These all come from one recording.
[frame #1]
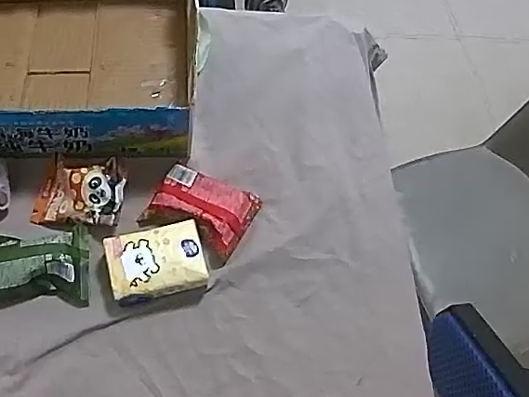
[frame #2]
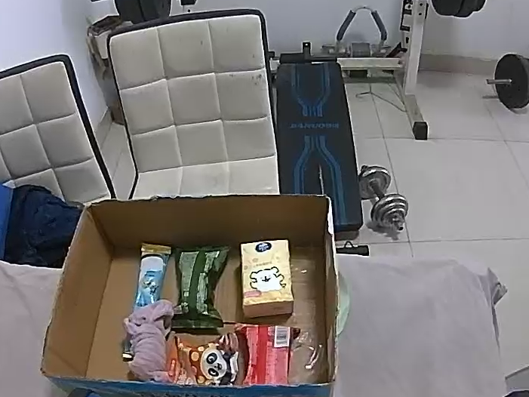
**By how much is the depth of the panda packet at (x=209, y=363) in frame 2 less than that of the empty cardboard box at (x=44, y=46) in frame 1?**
17.2 cm

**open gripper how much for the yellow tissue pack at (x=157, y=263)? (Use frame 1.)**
9.2 cm

